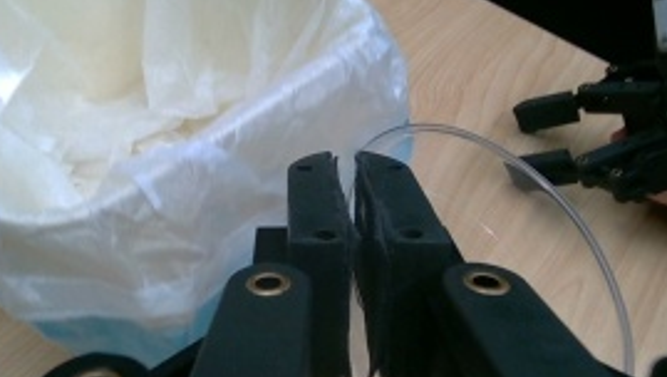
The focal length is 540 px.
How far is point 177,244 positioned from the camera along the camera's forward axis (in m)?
0.144

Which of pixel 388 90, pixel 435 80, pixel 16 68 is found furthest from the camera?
pixel 435 80

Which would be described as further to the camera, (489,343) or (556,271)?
(556,271)

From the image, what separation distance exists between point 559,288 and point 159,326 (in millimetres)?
255

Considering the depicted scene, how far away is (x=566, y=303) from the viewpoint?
31.9 centimetres

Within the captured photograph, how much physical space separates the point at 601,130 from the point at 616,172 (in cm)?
12.1

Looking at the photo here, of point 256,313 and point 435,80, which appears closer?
point 256,313

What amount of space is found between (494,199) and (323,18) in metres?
0.191

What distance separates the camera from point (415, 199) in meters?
0.094

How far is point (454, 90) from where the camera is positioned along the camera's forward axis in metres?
0.420

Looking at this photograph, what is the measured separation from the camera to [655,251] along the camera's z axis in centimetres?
35.5

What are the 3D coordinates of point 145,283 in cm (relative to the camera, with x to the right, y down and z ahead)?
(-5.0, 2.5, 14.0)

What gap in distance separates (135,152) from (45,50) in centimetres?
7.4

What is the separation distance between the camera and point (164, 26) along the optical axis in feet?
0.901

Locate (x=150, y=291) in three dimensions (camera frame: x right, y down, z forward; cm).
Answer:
(-4.9, 2.7, 14.0)

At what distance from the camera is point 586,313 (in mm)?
317

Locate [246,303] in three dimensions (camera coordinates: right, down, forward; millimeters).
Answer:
(-11, 14, 68)

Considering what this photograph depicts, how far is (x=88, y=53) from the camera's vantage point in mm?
284

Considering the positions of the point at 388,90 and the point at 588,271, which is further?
the point at 588,271

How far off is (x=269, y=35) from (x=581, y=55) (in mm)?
343

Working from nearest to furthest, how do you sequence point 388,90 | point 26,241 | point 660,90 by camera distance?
point 26,241 → point 388,90 → point 660,90

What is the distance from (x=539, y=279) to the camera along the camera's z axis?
1.070ft

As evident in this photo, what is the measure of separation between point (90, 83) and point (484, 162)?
259 mm
